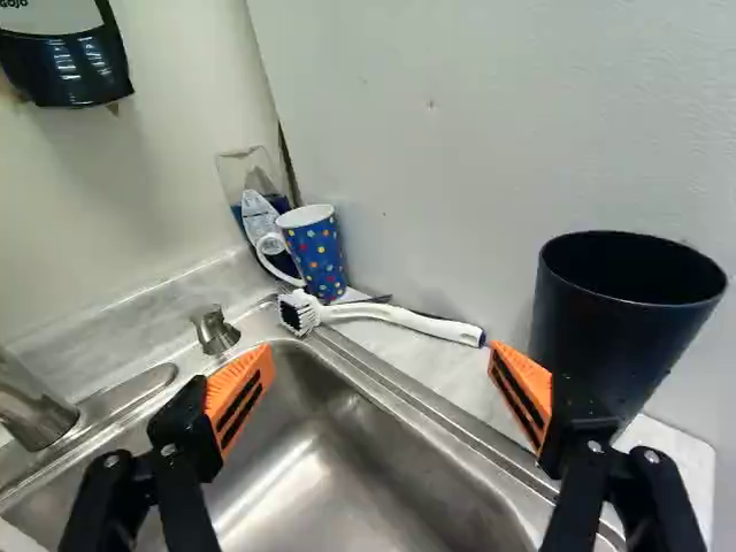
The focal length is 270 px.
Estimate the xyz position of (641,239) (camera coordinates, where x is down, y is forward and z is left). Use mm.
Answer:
(-31, 174, -169)

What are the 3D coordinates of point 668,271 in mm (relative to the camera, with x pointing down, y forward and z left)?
(-9, 165, -178)

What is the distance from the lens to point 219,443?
0.395 ft

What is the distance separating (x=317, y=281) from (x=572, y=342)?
13.49 inches

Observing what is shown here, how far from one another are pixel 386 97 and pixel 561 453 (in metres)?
0.313

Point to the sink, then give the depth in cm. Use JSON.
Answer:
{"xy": [368, 482], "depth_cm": 39.3}

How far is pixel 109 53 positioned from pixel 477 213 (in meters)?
0.396

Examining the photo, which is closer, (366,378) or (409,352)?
(366,378)

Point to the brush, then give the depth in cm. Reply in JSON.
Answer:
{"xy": [396, 315], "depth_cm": 37.7}

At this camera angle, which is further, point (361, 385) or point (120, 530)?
point (361, 385)

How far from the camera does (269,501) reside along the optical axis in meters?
0.397

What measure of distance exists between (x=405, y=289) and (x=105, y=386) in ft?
1.434

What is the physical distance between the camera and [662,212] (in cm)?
17.5

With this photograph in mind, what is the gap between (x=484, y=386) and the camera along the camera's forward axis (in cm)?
29.0

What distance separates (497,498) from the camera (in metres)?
0.213

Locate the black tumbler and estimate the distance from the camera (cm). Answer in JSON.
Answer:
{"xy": [621, 311], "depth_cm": 13.3}

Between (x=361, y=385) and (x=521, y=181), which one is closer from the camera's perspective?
(x=521, y=181)

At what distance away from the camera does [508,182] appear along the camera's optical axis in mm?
233

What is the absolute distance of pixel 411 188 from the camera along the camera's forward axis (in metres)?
0.306

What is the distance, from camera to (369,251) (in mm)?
413
